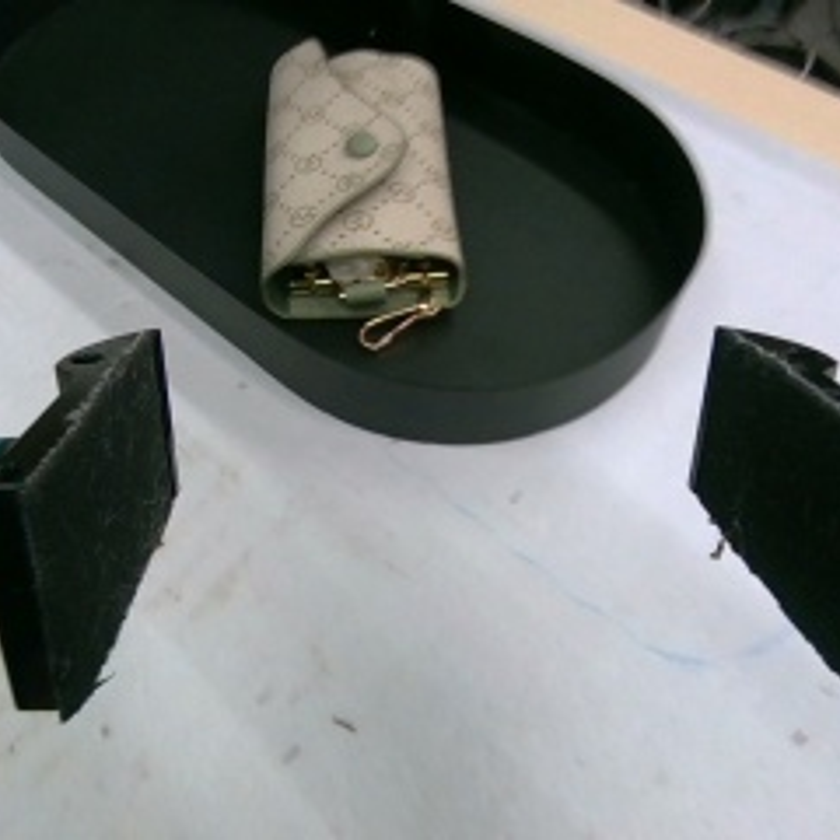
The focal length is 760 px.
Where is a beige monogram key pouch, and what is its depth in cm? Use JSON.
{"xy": [362, 253], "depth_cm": 22.5}
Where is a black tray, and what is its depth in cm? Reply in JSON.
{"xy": [113, 85], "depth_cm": 30.9}
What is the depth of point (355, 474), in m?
0.215
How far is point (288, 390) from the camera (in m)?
0.230
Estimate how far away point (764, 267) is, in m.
0.256
